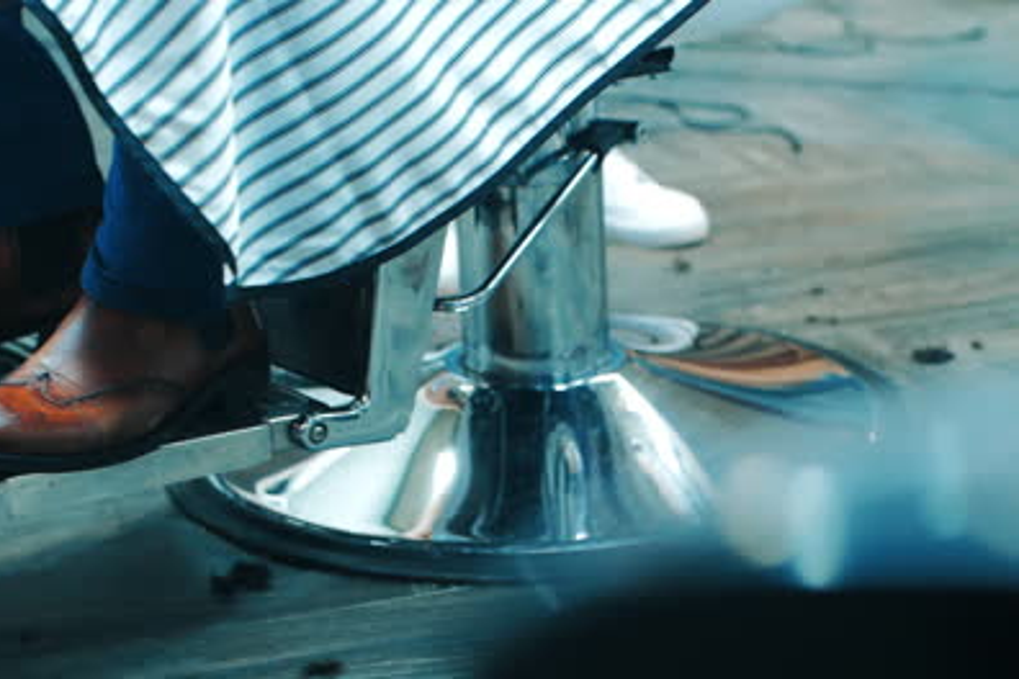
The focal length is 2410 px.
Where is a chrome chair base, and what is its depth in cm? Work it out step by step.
Location: (549, 461)
Edge pixels: (194, 518), (883, 384)
Apparent span = sqrt((883 - 194)^2 + (518 - 384)^2) = 702 px
True span ≈ 60.2 cm
Distance from the camera = focal length * true span / apparent span = 2410 * 60.2 / 702 = 206.7 cm
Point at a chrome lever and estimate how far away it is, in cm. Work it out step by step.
Location: (521, 243)
Edge pixels: (456, 312), (600, 155)
Apparent span = sqrt((600 - 456)^2 + (312 - 155)^2) = 213 px
True span ≈ 17.1 cm
Distance from the camera = focal length * true span / apparent span = 2410 * 17.1 / 213 = 193.5 cm
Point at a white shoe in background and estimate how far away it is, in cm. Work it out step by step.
Location: (649, 209)
Edge pixels: (603, 181), (706, 237)
Apparent span = sqrt((706 - 603)^2 + (237 - 181)^2) = 117 px
True span ≈ 14.0 cm
Distance from the camera = focal length * true span / apparent span = 2410 * 14.0 / 117 = 288.4 cm
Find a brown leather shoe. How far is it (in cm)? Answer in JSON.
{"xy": [109, 392], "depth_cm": 178.6}
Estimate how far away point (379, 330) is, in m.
1.849
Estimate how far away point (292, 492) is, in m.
2.084
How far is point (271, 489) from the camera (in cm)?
209.6
